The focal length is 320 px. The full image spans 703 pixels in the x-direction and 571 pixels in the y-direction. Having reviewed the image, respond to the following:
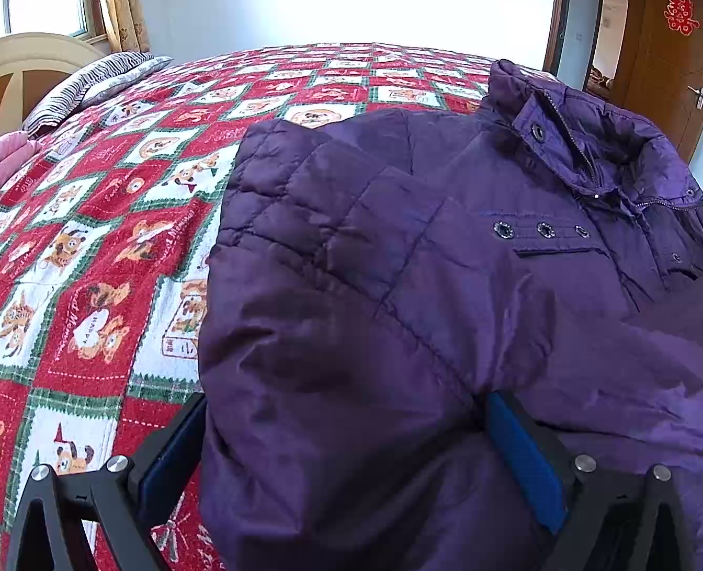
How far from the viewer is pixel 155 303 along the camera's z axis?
14.7cm

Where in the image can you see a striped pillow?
(93,78)

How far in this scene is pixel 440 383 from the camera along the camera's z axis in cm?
8.8

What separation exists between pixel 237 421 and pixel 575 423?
0.109 metres

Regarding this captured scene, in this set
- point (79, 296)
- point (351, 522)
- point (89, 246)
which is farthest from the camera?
point (89, 246)

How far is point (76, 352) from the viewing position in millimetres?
127

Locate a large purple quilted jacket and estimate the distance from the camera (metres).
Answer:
(449,282), 0.096 metres

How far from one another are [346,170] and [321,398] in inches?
2.82

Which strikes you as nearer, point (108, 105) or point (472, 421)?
point (472, 421)

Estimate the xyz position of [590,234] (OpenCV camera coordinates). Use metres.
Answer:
(0.149, -0.034, 0.160)

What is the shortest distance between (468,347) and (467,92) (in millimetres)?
474

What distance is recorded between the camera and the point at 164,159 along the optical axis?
270 millimetres

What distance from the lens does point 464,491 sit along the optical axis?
0.071m

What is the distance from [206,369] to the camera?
7.9 cm

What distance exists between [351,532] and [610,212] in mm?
251

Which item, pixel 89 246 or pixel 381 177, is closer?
pixel 381 177

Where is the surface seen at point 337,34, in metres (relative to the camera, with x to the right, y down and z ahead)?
(-0.080, -1.491, 1.478)

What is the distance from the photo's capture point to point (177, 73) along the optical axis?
0.740 m

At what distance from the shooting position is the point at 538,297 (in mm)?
103
